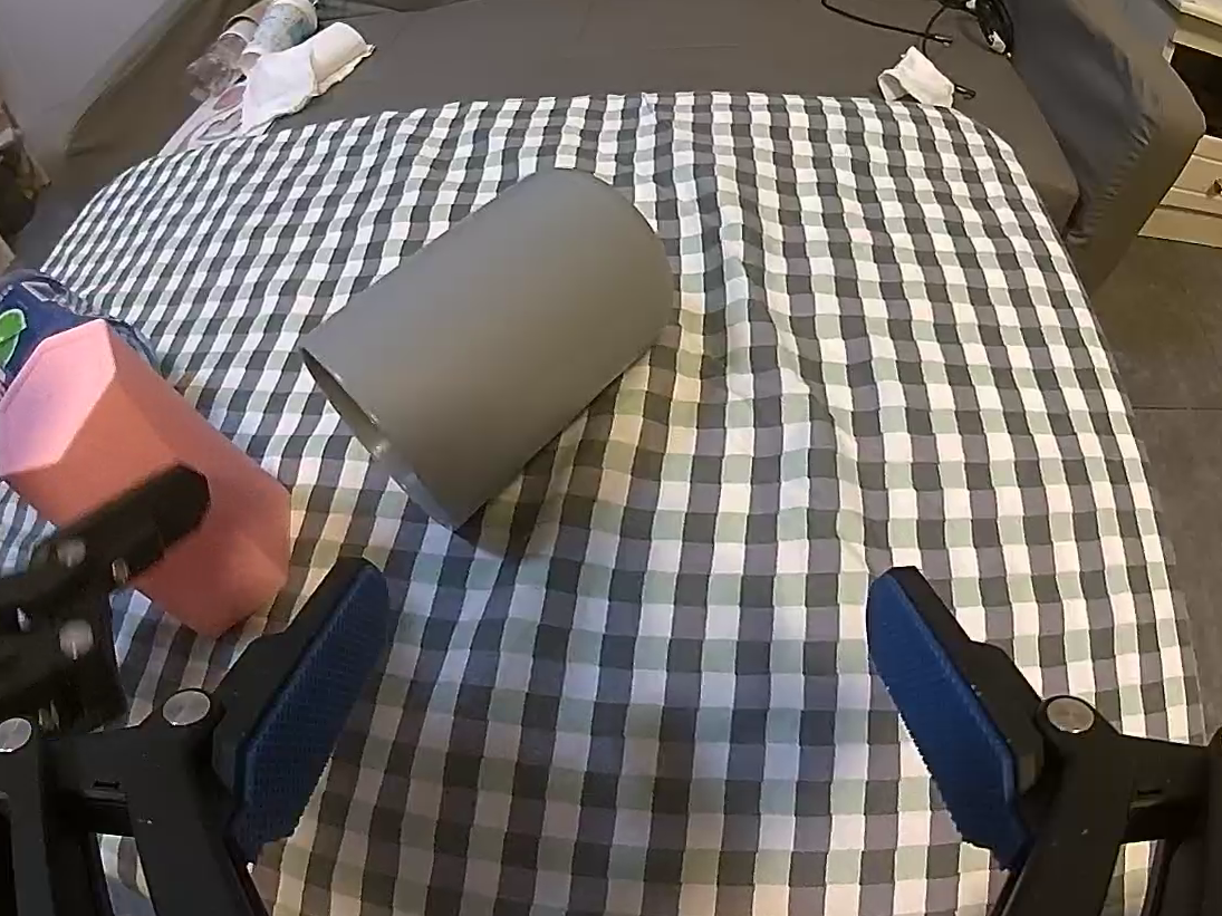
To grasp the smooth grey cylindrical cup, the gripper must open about 7 cm.
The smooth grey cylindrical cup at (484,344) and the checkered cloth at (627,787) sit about 12 cm from each other.
